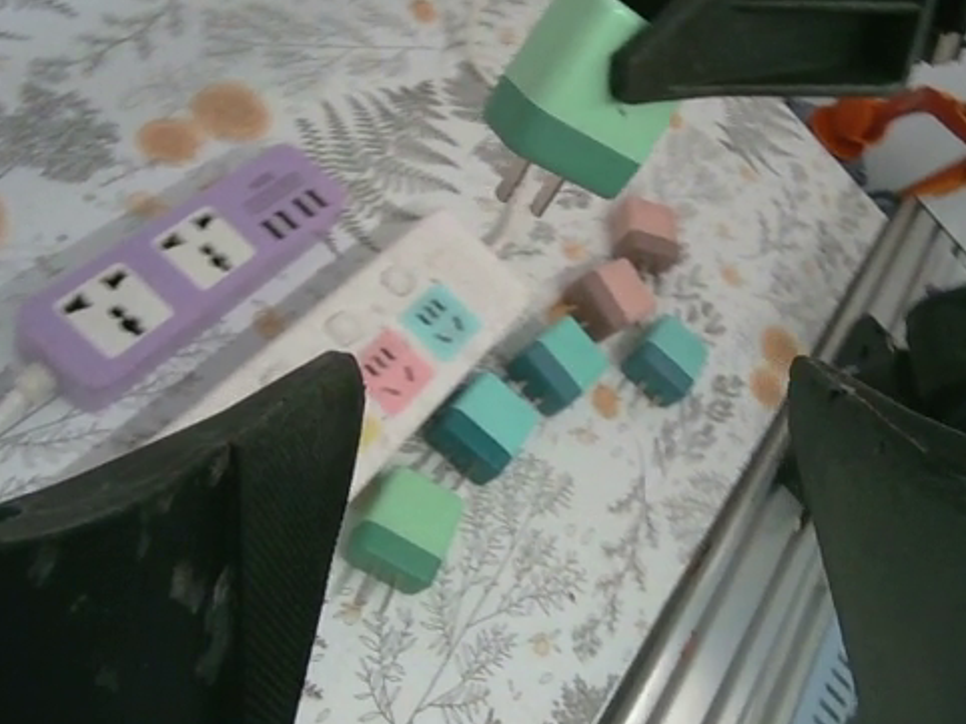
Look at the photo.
For the teal plug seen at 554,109 to get to the purple power strip seen at 125,309, it must be dragged across the image to the left.
For the purple power strip seen at 125,309 to get to the white power strip seen at 437,299, it must be dragged across the image to the right.
toward the teal plug, the camera-relative depth direction for the purple power strip seen at 125,309: closer
the on-screen vertical direction for getting the teal plug to the white power strip seen at 437,299 is down
